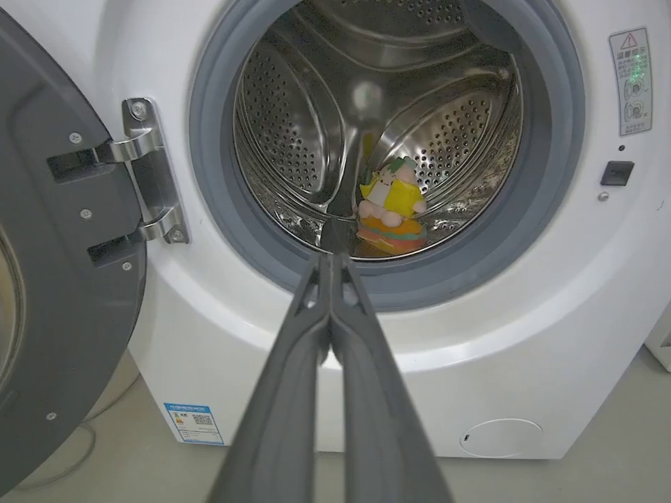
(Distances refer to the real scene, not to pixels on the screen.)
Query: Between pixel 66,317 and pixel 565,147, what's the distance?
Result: 43.9 cm
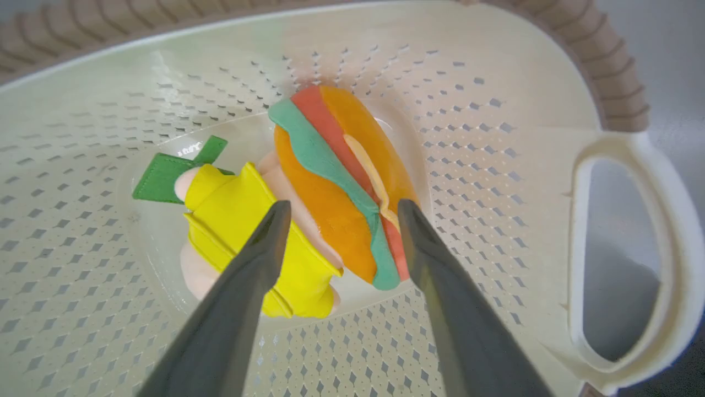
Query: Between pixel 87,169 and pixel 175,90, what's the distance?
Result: 10.5 cm
